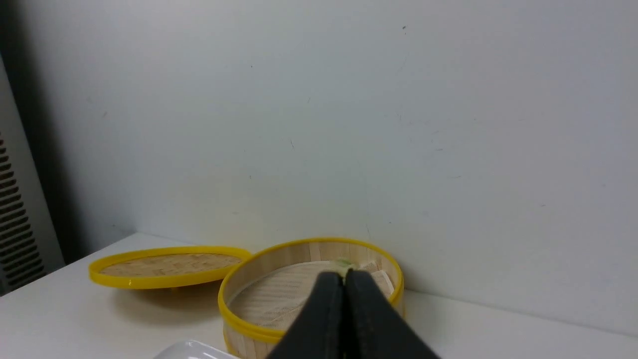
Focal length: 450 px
What's the z-distance of point (311, 113) from the camera?
1: 28 inches
2: 60 inches
1
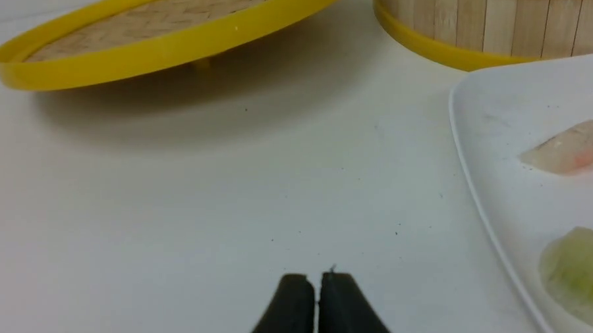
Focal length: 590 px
What's the z-distance of point (20, 116) from the camera?
1: 54 inches
2: 17 inches
3: 30 inches
2
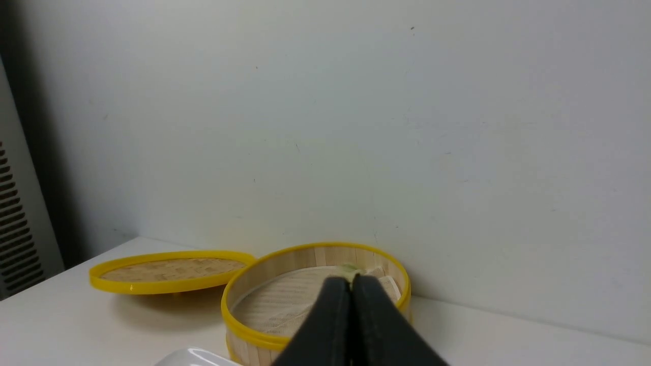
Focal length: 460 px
What's the z-distance of point (494, 292) from the camera?
1: 72 inches
2: 43 inches
3: 26 inches
4: 120 inches
3
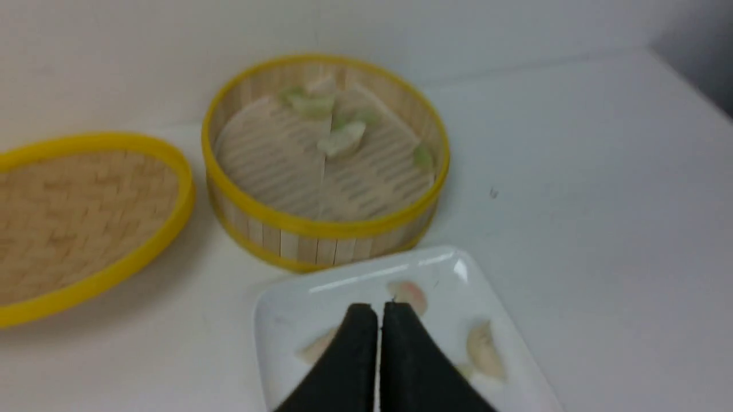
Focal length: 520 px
What's the z-distance of point (446, 63) from the camera?
1: 29 inches
2: 15 inches
3: 8 inches
4: 55 inches
1
